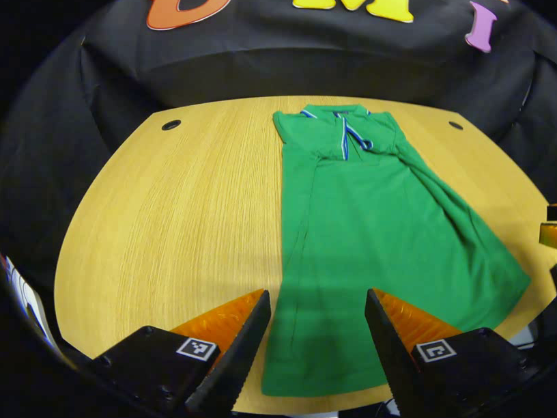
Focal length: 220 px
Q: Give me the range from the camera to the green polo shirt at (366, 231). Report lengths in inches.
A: 9.1 in
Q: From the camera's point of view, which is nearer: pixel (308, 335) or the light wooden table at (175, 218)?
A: pixel (308, 335)
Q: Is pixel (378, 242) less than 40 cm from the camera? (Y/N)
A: Y
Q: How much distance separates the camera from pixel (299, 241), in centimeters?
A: 23.1 cm
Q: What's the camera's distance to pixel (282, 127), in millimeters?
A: 389 mm
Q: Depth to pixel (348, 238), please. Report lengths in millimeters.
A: 228 mm
